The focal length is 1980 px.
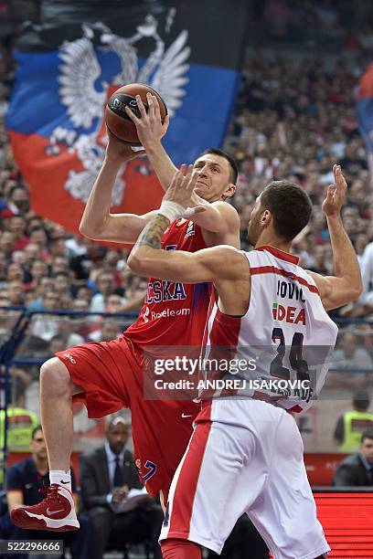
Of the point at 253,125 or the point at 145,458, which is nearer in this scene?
the point at 145,458

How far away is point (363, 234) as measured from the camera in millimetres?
25796

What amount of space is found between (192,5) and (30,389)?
625 cm

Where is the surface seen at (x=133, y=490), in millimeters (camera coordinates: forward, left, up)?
(16877, 456, -1797)

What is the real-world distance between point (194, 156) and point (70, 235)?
519 cm

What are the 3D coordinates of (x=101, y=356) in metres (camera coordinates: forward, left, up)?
(10.53, 0.45, -0.41)

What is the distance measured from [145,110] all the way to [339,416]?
339 inches

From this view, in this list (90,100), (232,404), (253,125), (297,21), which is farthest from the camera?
(297,21)

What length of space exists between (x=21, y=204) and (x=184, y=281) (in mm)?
17933

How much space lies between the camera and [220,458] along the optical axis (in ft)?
28.0

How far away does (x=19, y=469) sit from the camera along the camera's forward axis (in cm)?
1605

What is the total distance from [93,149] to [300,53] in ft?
99.2

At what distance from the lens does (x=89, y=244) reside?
2452 cm

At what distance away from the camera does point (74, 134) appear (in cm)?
2127

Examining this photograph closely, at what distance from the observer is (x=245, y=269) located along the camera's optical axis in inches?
347

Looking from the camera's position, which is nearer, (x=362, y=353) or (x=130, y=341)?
(x=130, y=341)

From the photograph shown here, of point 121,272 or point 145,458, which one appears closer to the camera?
point 145,458

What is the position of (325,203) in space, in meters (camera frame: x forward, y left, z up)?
(10.50, -0.74, 0.41)

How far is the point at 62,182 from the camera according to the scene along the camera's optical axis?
20765mm

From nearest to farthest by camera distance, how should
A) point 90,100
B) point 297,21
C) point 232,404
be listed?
1. point 232,404
2. point 90,100
3. point 297,21

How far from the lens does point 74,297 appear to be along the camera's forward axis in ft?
70.4

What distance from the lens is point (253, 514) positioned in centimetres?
879

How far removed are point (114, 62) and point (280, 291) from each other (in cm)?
1314
